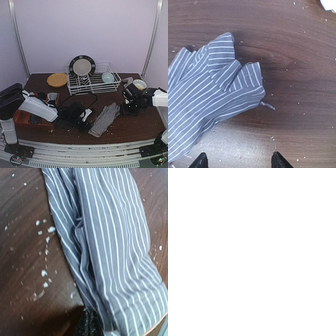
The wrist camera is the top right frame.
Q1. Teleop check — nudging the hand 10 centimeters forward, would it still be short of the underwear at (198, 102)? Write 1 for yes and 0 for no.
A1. 0

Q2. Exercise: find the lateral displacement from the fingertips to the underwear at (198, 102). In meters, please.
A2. Maybe 0.051 meters to the left.

